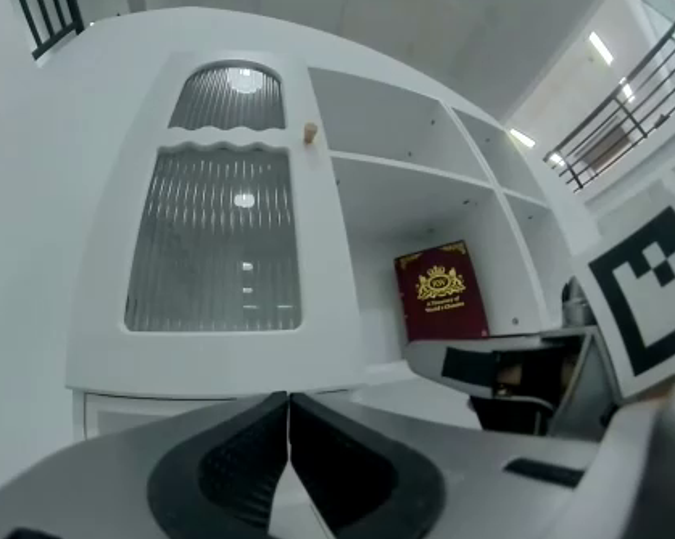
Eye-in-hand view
At what distance from the camera does the surface at (265, 361) appear? A rough figure will do.
Depth: 8 inches.
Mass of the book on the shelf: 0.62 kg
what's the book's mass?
0.62 kg
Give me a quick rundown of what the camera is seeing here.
A white cabinet fills most of the view, with a ribbed-glass door on the left and open shelves to the right. A dark red item with gold lettering leans inside one compartment, and black gripper fingers show at the bottom. Part of a black-and-white marker and a dark railing are visible on the right.
how far away is the small knob near (310, 134) from the camera in this shot
A rough figure will do.
Close to 13 inches.
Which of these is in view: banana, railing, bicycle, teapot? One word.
Railing
Tell me how far into the scene the door near (215, 240) sits, measured from the camera. A rough figure will do.
I'd estimate 10 inches.
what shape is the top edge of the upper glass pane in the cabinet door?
Arched
How far back from the lens is the surface at (213, 245)? A rough figure will do.
Its depth is about 10 inches.
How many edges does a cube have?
12 edges
